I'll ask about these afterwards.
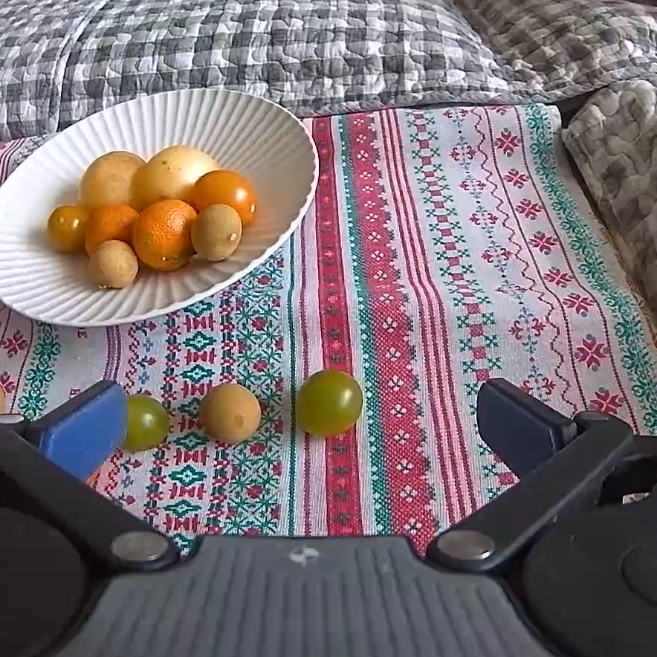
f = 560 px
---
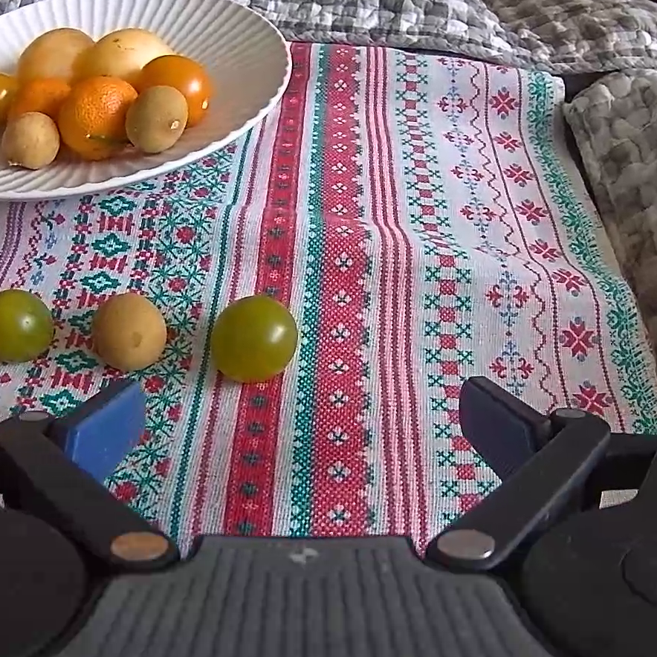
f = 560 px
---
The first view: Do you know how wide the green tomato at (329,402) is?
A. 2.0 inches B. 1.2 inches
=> B. 1.2 inches
